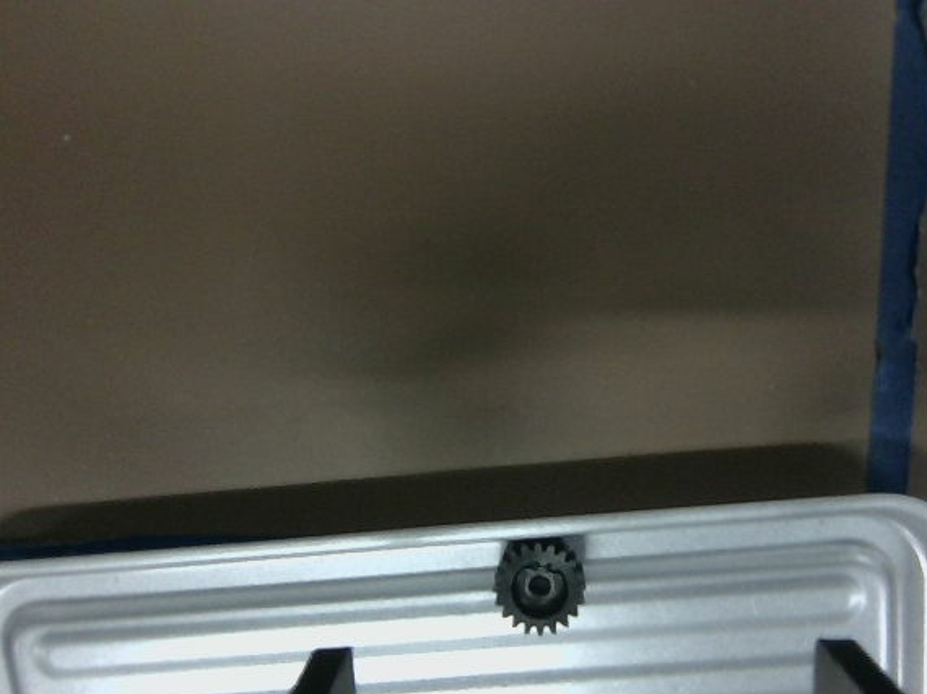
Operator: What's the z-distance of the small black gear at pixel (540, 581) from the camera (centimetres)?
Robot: roughly 18cm
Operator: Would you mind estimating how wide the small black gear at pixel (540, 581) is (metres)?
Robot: roughly 0.02m
